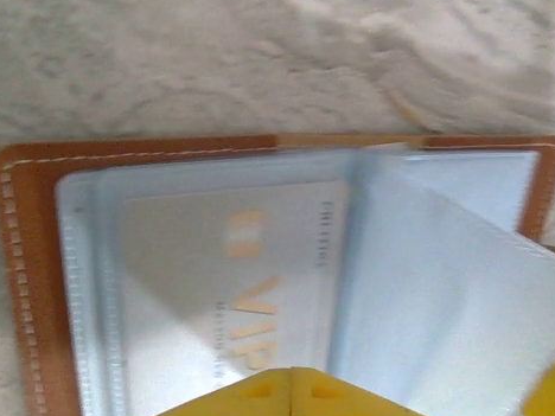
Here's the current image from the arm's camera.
Need depth of the whitish credit card located at (x=242, y=290) from the camera.
[A] 20.8 cm
[B] 11.5 cm
[C] 6.4 cm
[D] 3.5 cm
B
How far is the whitish credit card located at (x=242, y=290) from pixel (x=70, y=187)?
[A] 4.7 cm
[B] 3.3 cm
[C] 6.6 cm
A
Need depth of pixel (x=225, y=405) from the camera.
[A] 12.6 cm
[B] 7.2 cm
B
Please determine whether pixel (x=285, y=71) is closer to the camera than pixel (x=503, y=141).
[A] Yes
[B] No
A
